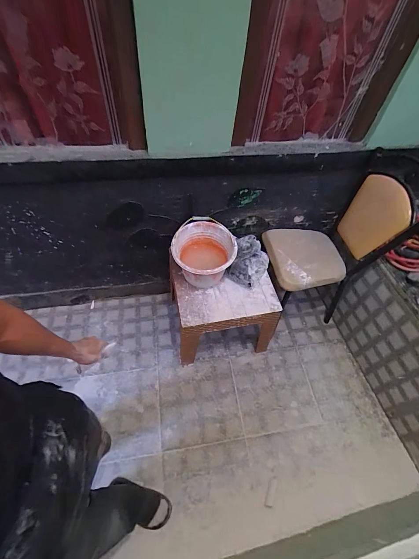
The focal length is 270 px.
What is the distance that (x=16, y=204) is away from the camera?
3.368 feet

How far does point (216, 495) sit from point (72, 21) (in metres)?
1.681

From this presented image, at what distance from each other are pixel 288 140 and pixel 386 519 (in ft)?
5.017

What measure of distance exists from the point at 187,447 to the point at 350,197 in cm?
137.2

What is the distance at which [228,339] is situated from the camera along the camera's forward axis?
5.133 ft

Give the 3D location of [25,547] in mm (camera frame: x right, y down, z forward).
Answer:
(-245, 356, 363)

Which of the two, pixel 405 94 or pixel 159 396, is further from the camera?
pixel 159 396

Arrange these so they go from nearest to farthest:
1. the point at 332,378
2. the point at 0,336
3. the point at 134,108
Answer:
the point at 0,336 → the point at 134,108 → the point at 332,378

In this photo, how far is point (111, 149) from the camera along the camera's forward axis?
3.084 feet

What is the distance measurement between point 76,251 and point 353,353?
153.0 centimetres

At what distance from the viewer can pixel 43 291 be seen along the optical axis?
1.422 metres

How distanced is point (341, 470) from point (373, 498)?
13.9 cm

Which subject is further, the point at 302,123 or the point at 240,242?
the point at 240,242

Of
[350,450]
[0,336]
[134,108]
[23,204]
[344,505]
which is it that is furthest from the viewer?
[350,450]

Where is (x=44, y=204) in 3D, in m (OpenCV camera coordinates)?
(-0.624, -0.286, 1.033)

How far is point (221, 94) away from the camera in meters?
0.719

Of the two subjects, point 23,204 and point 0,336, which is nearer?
point 0,336

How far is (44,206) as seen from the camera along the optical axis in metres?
1.043

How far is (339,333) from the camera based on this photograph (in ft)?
5.106

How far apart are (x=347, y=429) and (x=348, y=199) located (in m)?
1.095

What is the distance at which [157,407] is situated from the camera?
4.348ft

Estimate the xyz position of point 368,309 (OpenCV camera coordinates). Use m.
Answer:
(0.782, 0.146, 1.342)

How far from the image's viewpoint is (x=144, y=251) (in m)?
1.344
